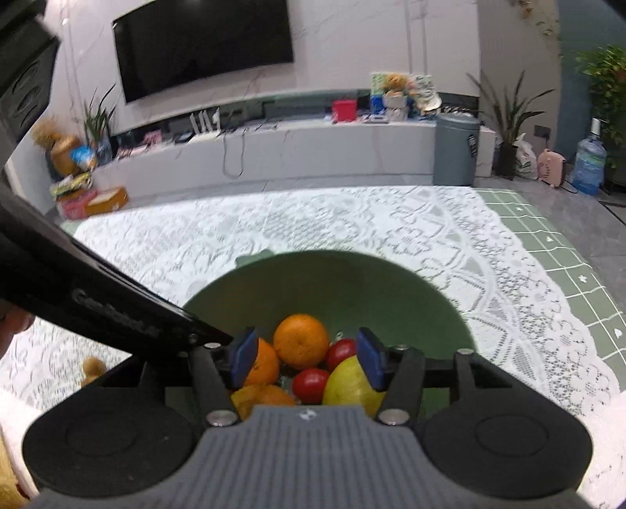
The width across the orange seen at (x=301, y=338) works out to 1.7 inches.
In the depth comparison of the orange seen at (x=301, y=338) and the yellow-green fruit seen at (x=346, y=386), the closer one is the yellow-green fruit.
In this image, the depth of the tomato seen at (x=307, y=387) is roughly 7.7 inches.
